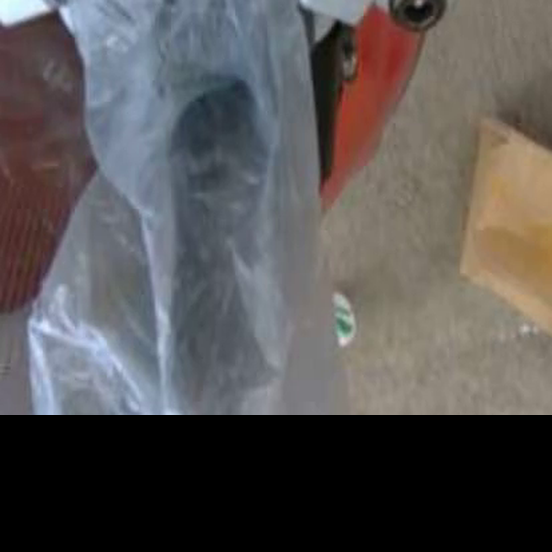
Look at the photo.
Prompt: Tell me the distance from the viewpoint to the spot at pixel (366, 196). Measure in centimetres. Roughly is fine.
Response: Around 51cm

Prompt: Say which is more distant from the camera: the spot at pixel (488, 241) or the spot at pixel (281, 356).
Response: The spot at pixel (488, 241)

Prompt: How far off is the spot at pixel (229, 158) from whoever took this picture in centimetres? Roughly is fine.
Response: Around 9cm

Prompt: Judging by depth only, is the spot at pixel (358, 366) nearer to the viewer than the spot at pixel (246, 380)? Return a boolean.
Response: False

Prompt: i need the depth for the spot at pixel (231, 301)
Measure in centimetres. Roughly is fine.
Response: Around 9cm

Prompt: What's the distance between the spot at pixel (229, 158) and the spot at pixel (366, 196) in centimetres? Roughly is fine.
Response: Around 43cm

